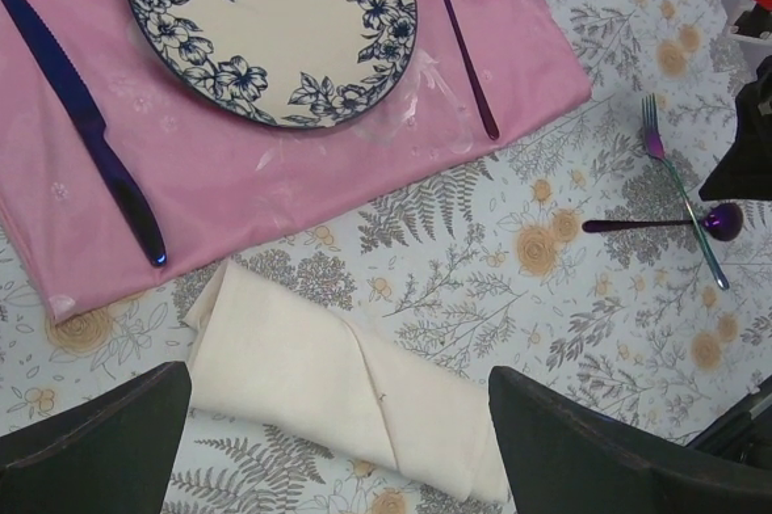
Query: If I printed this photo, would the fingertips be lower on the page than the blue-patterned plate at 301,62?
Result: yes
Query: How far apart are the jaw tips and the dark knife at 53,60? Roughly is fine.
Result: ~32 centimeters
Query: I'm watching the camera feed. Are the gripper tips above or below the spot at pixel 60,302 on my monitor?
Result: below
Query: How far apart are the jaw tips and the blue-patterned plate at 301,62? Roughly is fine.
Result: ~32 centimeters
